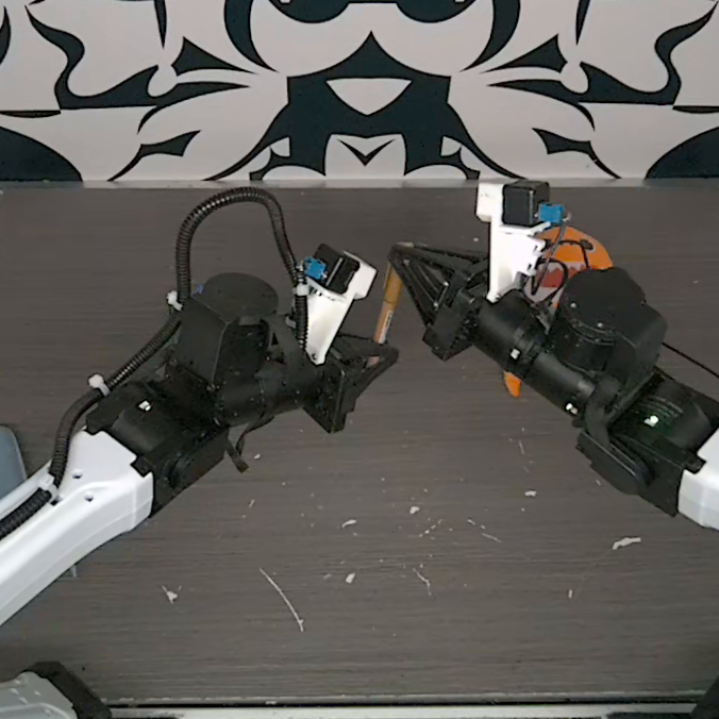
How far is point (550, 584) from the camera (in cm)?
86.1
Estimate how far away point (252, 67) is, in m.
1.15
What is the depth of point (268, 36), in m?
1.10
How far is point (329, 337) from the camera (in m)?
0.66
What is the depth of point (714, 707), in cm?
66.2
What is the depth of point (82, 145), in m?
1.24
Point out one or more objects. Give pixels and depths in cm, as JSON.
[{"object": "orange shark plush toy", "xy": [571, 250], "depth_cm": 104.3}]
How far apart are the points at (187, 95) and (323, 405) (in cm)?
64.8
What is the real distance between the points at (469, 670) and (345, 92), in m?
0.77
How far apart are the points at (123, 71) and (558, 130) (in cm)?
65.3
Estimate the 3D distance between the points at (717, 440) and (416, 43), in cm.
72.9
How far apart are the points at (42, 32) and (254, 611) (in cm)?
79.2
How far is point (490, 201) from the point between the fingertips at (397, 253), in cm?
11.5
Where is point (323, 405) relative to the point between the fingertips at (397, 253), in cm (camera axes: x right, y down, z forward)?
-6.4, 12.7, -3.3
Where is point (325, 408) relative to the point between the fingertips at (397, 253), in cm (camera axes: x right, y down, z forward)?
-6.2, 13.0, -3.5
